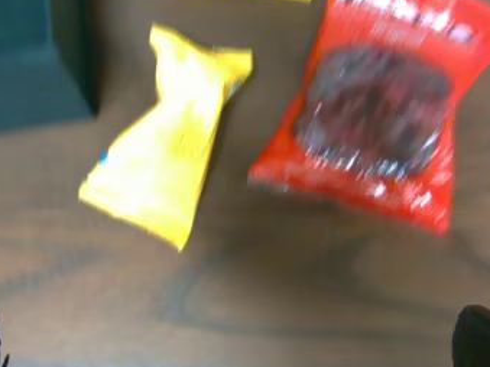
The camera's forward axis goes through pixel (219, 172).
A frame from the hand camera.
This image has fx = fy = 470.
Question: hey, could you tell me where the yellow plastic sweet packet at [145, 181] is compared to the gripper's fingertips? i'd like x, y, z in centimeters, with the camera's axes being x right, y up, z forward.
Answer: (-4.1, 3.0, 16.8)

